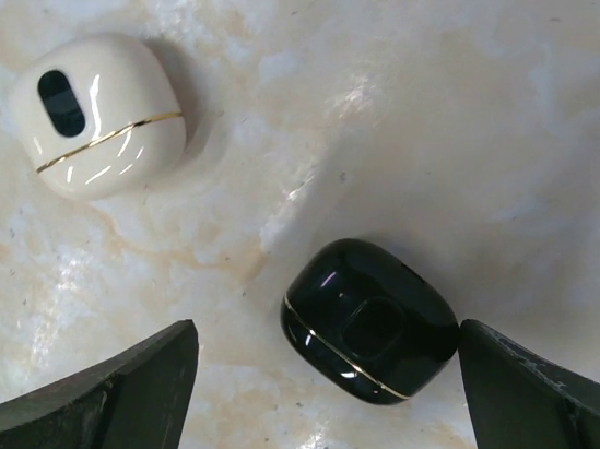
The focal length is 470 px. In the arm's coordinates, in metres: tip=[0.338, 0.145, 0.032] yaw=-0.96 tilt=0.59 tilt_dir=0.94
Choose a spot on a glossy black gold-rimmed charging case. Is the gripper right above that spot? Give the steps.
Glossy black gold-rimmed charging case: at (369, 325)
Spot straight below the gripper: (327, 330)
Gap right in the picture ≈ 0.015 m
Gap up in the picture ≈ 0.007 m
Picture right, in the arm's axes = (cos(yaw), sin(yaw)) = (cos(-0.96), sin(-0.96)) = (0.574, -0.819)
Picture up, in the arm's axes = (-sin(yaw), cos(yaw)) = (0.819, 0.574)
Move = gap right × picture right + gap up × picture up = 0.015 × (0.574, -0.819) + 0.007 × (0.819, 0.574) = (0.014, -0.008) m
Target = tip + move = (0.338, 0.145) + (0.014, -0.008) = (0.352, 0.137) m
Distance to move = √(0.014² + (-0.008)²) = 0.016 m
Lined up (within 0.02 m)? 0.016 < 0.02, so yes
